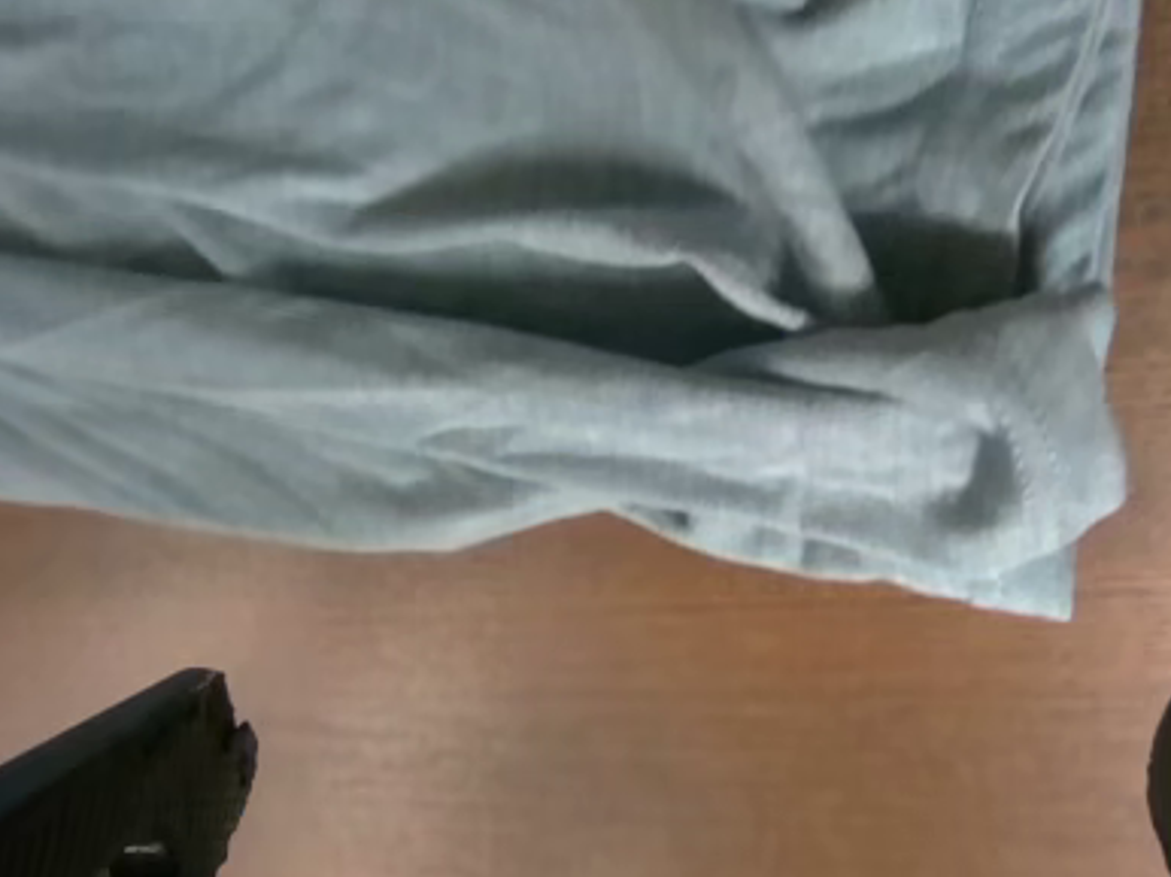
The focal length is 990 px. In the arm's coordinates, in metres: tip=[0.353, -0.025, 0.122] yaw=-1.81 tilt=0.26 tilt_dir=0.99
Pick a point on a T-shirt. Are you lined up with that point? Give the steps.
T-shirt: at (435, 216)
Going straight down, the gripper lands at: (837, 357)
Error right in the image ~ -0.097 m
Error up in the image ~ 0.019 m
Image right, in the arm's axes = (cos(yaw), sin(yaw)) = (cos(-1.81), sin(-1.81)) = (-0.237, -0.972)
Image up, in the arm's axes = (-sin(yaw), cos(yaw)) = (0.972, -0.237)
Move = error right * image right + error up * image up = -0.097 * (-0.237, -0.972) + 0.019 * (0.972, -0.237) = (0.041, 0.090) m
Target = tip + move = (0.353, -0.025) + (0.041, 0.090) = (0.394, 0.065) m
Length of the move = sqrt(0.041**2 + 0.090**2) = 0.099 m
Lined up (within 0.02 m)? 0.099 >= 0.02, so no
